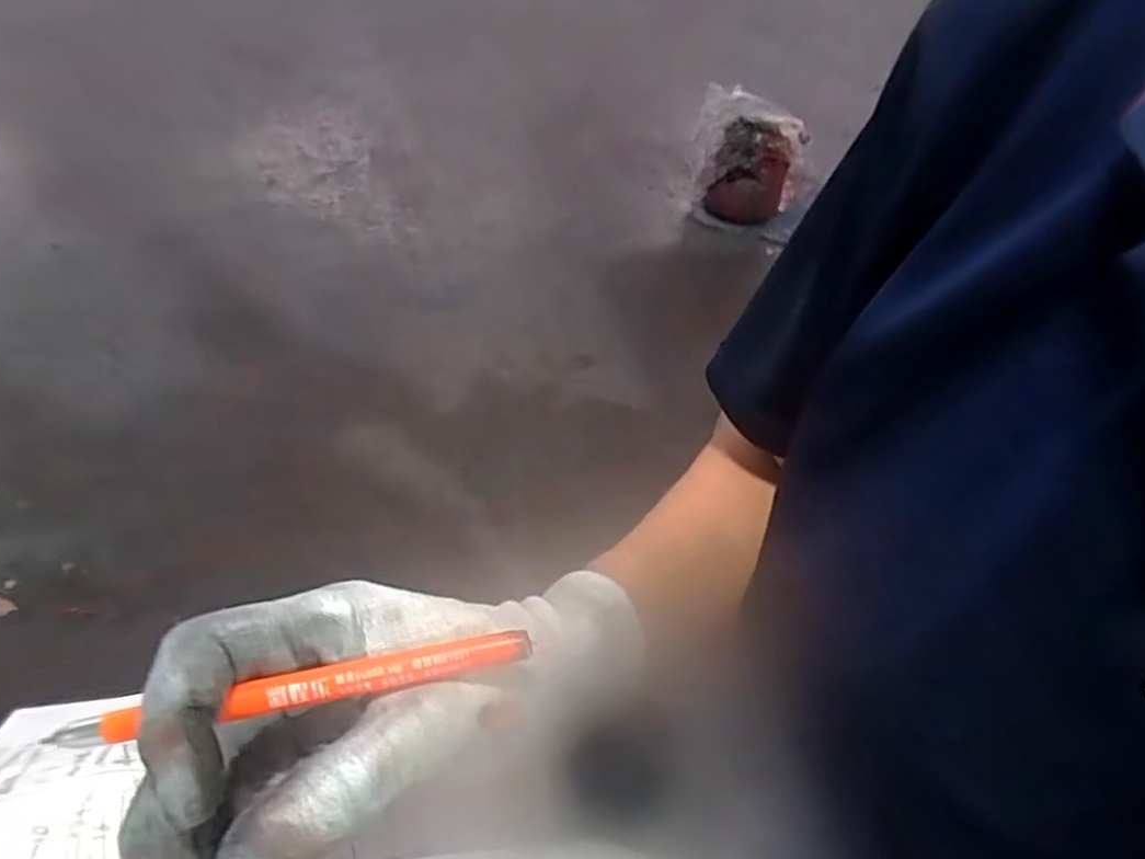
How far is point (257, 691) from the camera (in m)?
0.20
